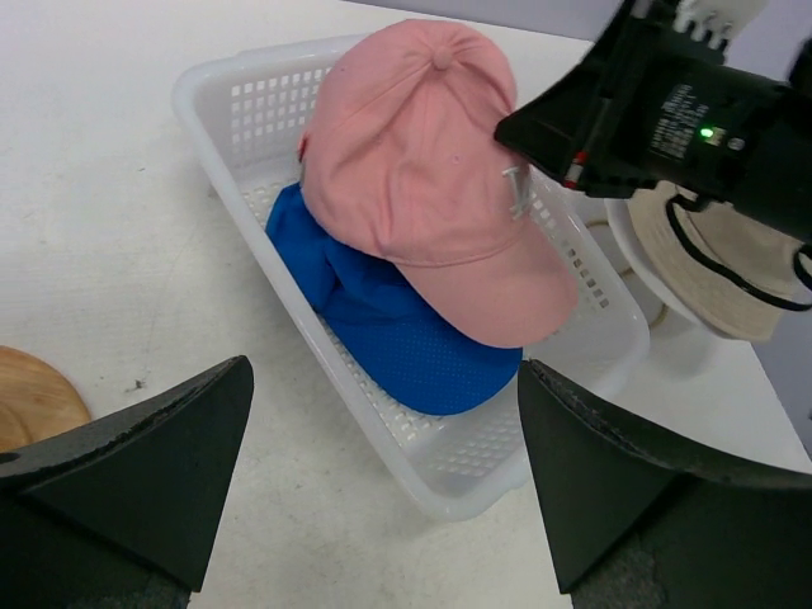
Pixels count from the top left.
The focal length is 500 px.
distance left right from fingers to the beige brim at (745, 317)? No need to be exact.
Right by 28 cm

Distance between end-effector fingertips and the beige hat? No need to be exact.
Around 36 cm

find the forward offset of the beige brim at (745, 317) from the fingertips along the gripper's pointing direction
No need to be exact.
Around 17 cm

